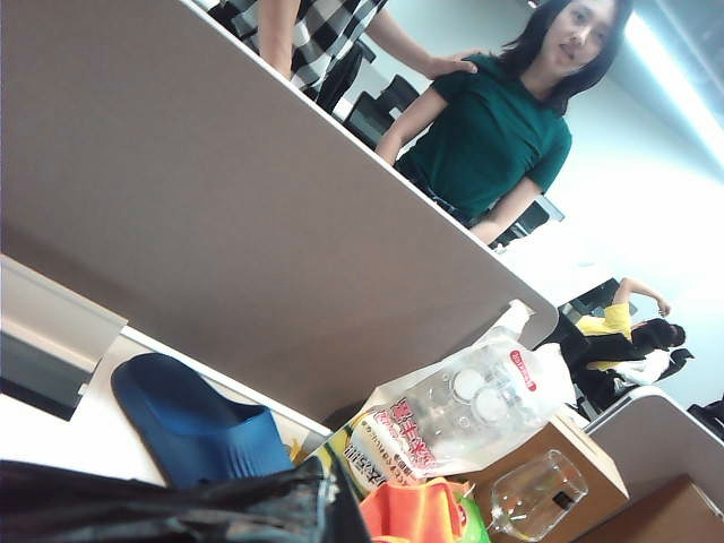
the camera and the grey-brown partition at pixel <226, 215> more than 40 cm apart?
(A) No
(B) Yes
(B) Yes
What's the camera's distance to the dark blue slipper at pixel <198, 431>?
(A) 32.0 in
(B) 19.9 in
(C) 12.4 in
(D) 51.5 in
(B) 19.9 in
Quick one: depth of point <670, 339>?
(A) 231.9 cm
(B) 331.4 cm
(B) 331.4 cm
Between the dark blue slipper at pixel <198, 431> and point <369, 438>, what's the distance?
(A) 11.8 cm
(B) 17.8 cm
(B) 17.8 cm
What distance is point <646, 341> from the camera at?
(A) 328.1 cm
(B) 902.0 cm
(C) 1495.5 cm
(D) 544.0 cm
(A) 328.1 cm
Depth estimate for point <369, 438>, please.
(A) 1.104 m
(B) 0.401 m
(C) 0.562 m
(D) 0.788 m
(C) 0.562 m
